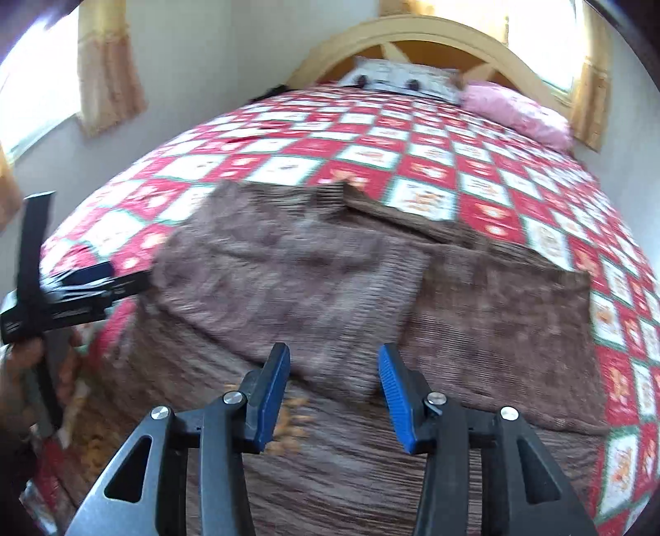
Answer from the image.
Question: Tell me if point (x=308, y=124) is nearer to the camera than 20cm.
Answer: nope

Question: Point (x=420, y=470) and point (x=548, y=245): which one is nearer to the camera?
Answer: point (x=420, y=470)

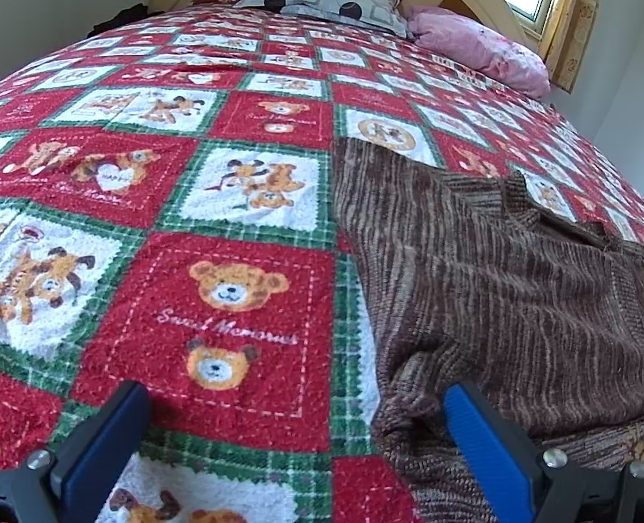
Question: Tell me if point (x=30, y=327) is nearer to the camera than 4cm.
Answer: nope

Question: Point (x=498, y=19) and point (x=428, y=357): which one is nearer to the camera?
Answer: point (x=428, y=357)

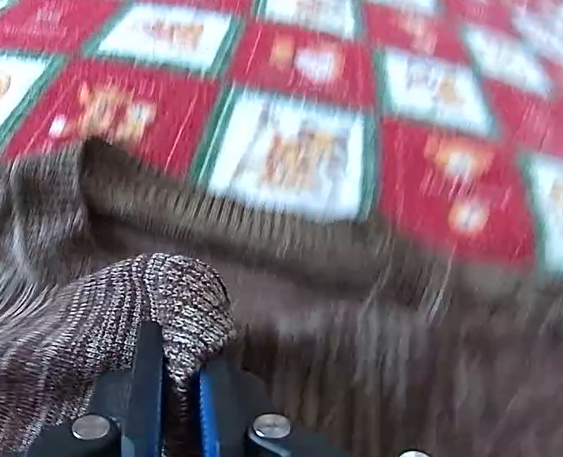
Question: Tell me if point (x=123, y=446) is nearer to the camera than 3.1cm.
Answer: nope

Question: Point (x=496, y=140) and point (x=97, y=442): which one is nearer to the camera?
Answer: point (x=97, y=442)

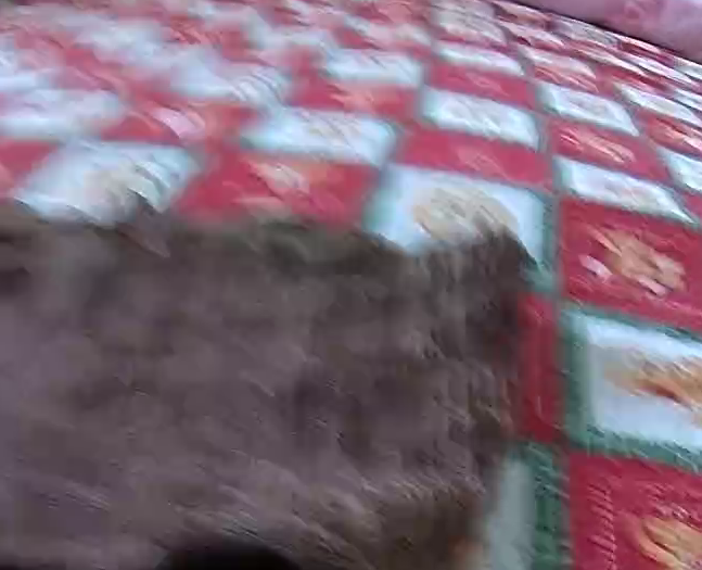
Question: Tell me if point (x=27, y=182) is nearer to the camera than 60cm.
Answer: yep

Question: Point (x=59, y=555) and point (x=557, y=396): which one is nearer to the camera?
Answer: point (x=59, y=555)

